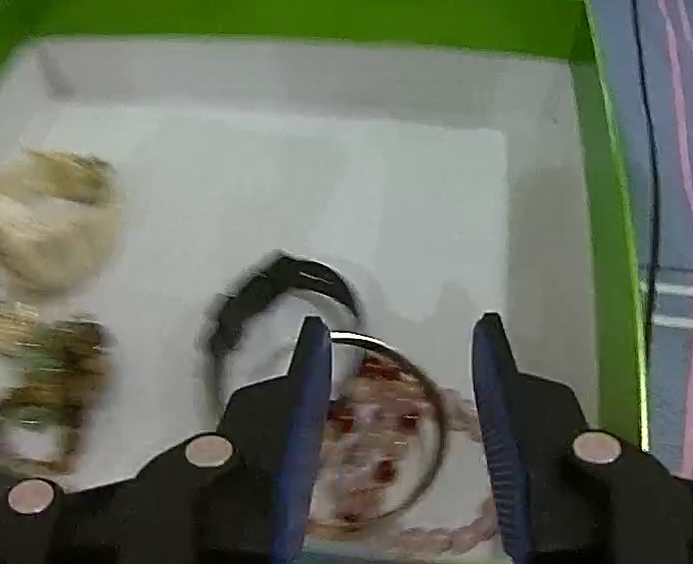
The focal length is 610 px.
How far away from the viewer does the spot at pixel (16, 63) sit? 26.8 centimetres
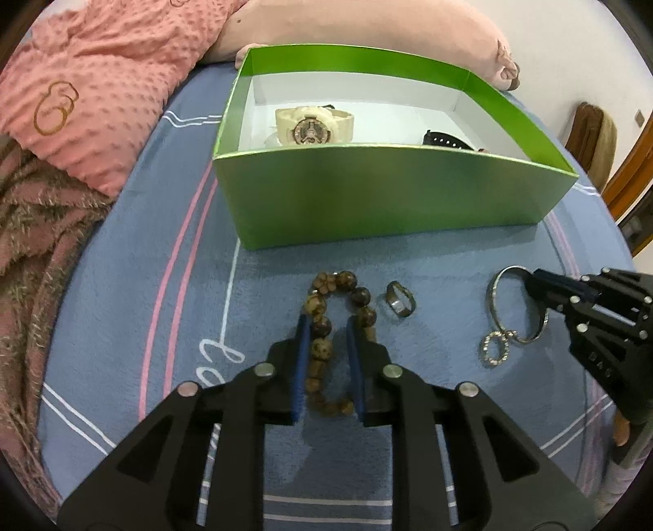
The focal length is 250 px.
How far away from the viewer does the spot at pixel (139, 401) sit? 9.6 centimetres
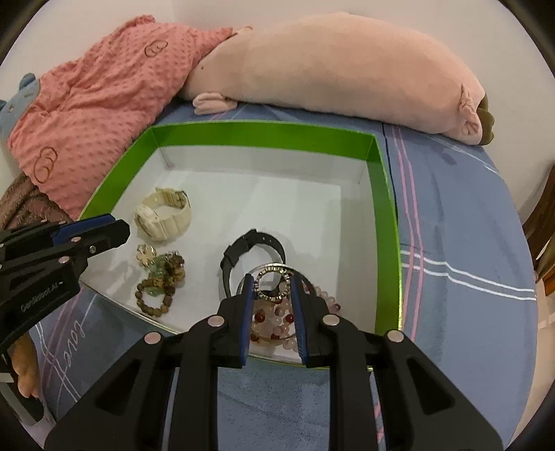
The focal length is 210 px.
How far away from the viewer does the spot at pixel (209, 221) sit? 22.3 centimetres
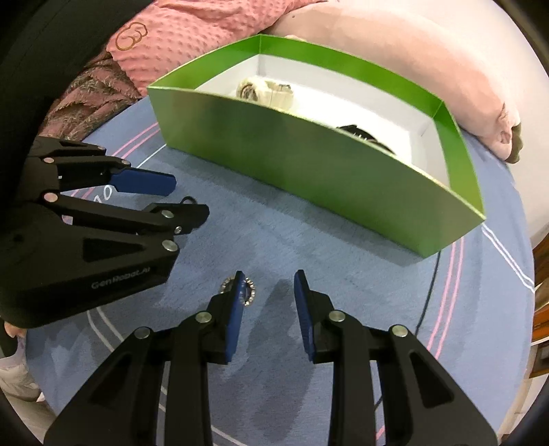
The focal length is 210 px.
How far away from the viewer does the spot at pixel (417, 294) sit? 13.4 centimetres
